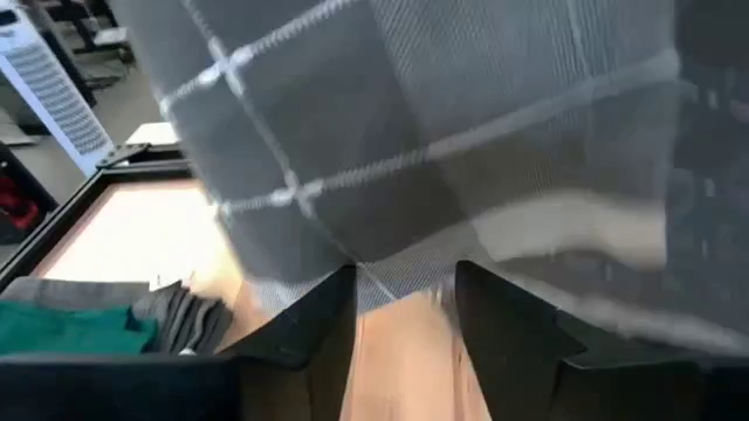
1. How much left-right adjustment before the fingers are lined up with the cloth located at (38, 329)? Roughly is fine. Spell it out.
Thirteen inches left
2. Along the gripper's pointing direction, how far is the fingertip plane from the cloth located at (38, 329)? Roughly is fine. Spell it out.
Seven inches
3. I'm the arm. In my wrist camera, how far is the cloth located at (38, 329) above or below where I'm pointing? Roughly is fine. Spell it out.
Six inches down
